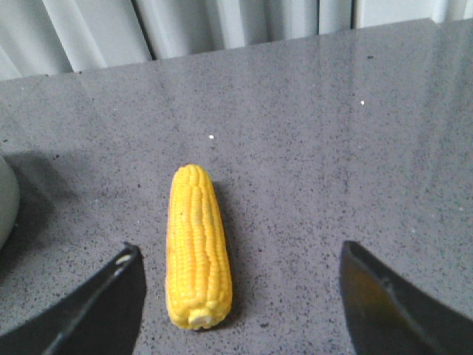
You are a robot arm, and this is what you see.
Distance from the jaw tips to the corn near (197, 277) along the approach axis?
1) 54.2 cm
2) 11.6 cm
3) 25.0 cm
4) 117.3 cm
-> 2) 11.6 cm
Does the end effector need a leftward or rightward shift to align with the corn?
1) right
2) left
-> 2) left
